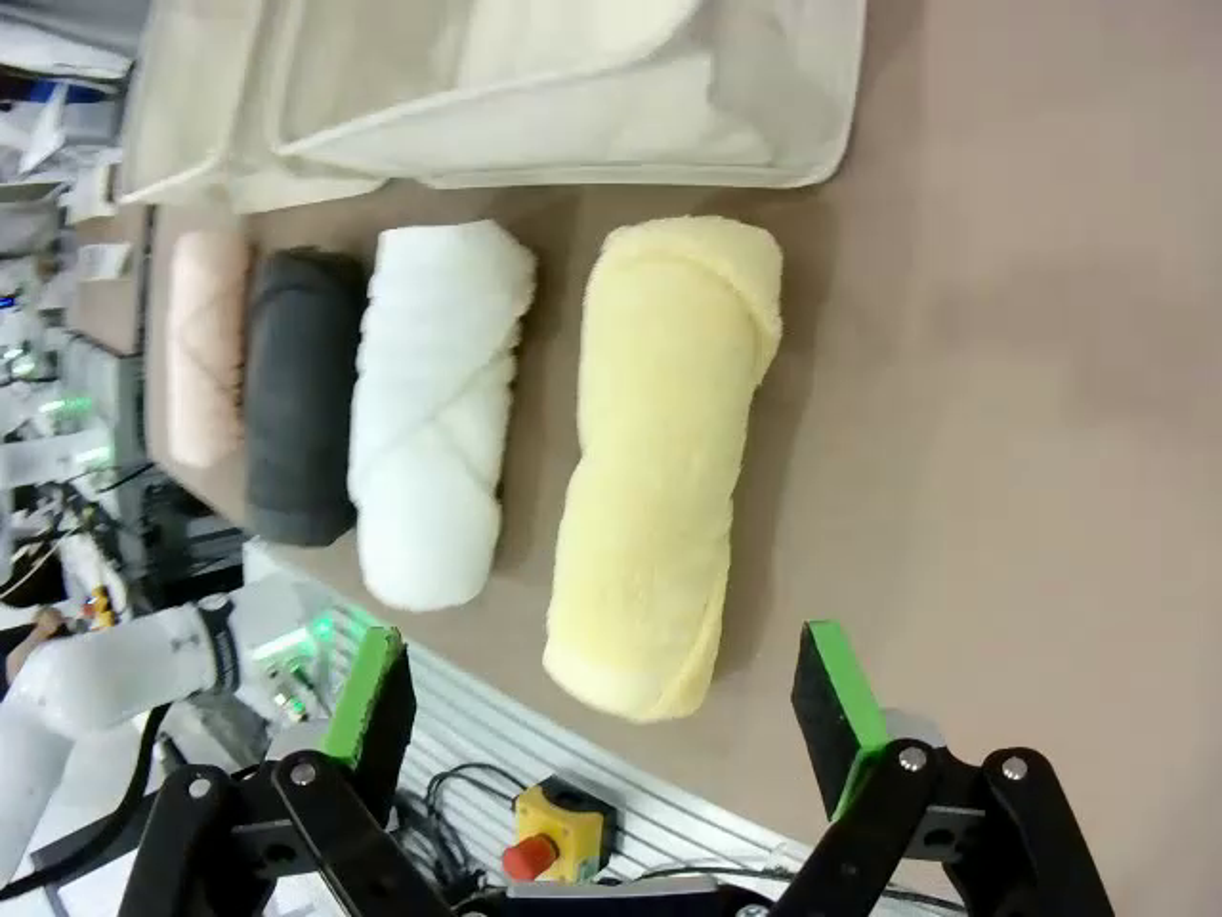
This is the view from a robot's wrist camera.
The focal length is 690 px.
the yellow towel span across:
6.6 cm.
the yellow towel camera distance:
26.8 cm.
